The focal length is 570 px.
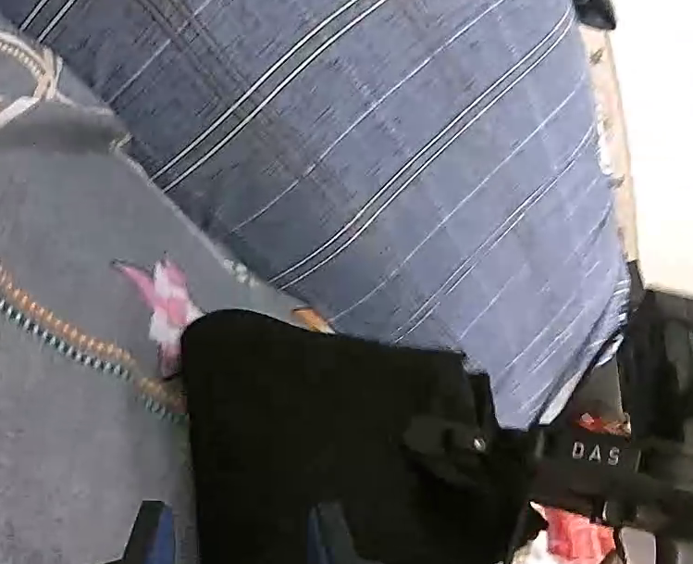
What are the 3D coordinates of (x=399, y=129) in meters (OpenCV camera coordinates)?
(0.050, -0.137, 0.499)

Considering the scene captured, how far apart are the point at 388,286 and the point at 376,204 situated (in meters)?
0.10

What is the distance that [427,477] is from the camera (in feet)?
0.81

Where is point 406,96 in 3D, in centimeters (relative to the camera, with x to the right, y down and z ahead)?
(5.7, -16.3, 48.5)

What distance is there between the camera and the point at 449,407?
27.1cm

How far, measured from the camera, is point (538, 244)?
0.70 meters

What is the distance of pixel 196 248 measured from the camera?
37.3 cm

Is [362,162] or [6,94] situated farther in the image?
[362,162]

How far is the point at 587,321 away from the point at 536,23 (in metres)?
0.50

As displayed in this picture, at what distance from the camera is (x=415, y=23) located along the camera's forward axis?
453 millimetres

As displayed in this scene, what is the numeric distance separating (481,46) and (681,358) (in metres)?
0.38

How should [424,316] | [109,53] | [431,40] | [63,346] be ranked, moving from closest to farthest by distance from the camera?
[63,346] → [109,53] → [431,40] → [424,316]

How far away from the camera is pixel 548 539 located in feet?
3.00

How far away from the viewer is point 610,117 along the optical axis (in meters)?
0.94

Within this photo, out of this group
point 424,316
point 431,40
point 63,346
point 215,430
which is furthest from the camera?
point 424,316

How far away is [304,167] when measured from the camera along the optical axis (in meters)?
0.47

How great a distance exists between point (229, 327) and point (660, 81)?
1.04 metres

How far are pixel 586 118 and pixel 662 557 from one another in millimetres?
562

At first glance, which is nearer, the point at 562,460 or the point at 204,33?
the point at 562,460

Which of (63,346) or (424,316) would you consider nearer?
(63,346)

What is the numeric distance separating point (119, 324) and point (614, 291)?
847mm

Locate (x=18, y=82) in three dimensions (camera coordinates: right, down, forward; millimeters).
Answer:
(-169, -115, 257)

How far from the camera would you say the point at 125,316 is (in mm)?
243
